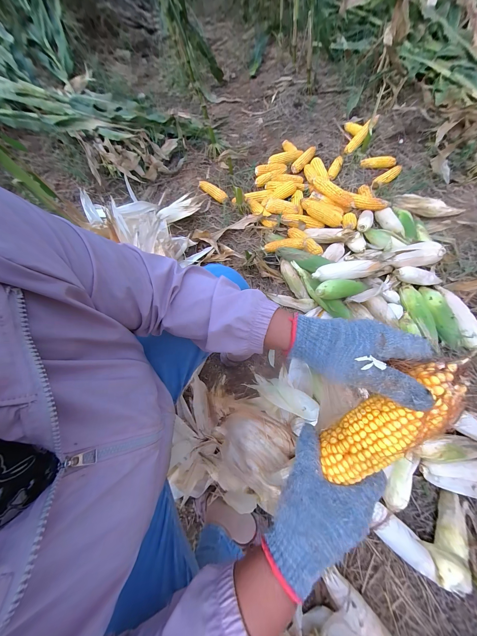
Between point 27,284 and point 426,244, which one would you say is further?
point 426,244

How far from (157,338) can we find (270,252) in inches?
27.18

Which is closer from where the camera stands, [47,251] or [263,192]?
[47,251]

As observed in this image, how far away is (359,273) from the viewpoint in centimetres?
76.1

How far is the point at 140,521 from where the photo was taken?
23.3cm

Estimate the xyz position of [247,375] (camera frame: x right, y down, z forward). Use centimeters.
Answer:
(3.4, 21.2, 77.6)

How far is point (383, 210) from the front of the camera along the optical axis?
1.029 metres

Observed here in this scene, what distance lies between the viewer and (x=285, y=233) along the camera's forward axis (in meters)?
1.018

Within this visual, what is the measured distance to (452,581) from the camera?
51.1 cm

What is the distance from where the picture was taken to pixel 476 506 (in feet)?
2.032

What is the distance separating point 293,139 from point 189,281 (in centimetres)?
169.6

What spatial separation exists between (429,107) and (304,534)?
2.189 meters

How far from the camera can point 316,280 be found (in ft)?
2.608

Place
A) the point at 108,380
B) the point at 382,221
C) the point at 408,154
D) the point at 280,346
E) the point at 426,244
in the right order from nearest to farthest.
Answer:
the point at 108,380
the point at 280,346
the point at 426,244
the point at 382,221
the point at 408,154

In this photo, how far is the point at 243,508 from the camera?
0.569m

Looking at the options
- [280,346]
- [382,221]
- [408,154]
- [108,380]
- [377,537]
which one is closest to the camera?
[108,380]

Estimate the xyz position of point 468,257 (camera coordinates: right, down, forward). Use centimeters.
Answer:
(97.6, -25.5, 89.4)

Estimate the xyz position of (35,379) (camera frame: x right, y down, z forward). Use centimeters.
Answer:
(-13.6, 4.1, 14.1)

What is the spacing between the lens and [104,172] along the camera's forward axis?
1.266m

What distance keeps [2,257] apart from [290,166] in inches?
55.45

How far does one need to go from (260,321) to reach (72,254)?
194mm

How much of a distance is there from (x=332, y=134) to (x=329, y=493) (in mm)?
1894

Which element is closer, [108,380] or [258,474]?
[108,380]
